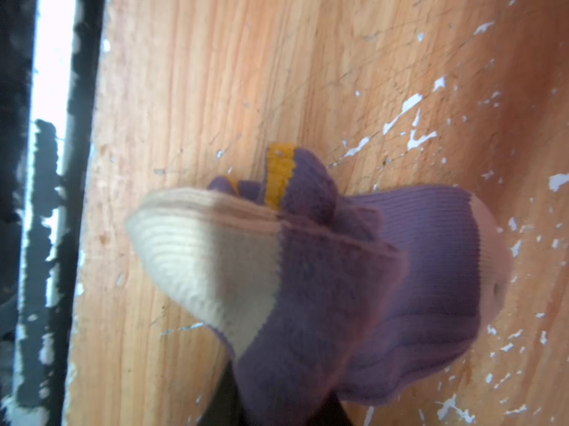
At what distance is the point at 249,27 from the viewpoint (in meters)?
0.077

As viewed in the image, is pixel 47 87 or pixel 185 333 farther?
pixel 185 333

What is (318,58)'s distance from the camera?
0.284 ft

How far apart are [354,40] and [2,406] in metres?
0.175

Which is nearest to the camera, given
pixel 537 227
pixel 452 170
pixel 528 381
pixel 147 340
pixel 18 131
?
pixel 18 131

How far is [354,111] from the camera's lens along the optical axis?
95 mm

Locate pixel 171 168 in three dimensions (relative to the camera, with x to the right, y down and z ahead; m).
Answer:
(-0.038, -0.014, 0.078)

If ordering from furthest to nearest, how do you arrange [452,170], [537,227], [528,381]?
[528,381] → [537,227] → [452,170]

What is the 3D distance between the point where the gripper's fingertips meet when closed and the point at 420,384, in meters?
0.103

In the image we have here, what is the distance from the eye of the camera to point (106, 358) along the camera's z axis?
83 millimetres

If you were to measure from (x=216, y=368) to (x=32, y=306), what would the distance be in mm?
67

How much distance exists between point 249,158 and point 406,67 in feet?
0.243

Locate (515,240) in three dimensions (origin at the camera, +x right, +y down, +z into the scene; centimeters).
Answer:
(12.9, 1.4, 14.1)

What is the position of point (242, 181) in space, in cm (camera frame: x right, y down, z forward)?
(-1.5, -1.1, 8.5)

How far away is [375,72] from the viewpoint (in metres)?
0.095

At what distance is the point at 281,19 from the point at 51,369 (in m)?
0.140

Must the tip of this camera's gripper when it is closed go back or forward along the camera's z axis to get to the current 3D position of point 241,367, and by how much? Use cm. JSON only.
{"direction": "back", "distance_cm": 3.6}

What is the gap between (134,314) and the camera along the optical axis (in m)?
0.083

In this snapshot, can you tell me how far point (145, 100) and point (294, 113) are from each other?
0.050 m

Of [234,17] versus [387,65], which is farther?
[387,65]

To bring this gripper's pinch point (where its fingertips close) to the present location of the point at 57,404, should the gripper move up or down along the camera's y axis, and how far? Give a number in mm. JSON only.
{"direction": "down", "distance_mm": 18}

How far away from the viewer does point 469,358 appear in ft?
0.492

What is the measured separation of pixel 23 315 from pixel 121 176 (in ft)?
0.179

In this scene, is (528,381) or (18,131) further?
(528,381)

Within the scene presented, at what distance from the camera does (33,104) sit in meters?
0.066

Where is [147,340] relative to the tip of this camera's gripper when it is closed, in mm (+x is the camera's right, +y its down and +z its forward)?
(-45, -4, -9)

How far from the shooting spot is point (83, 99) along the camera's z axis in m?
0.069
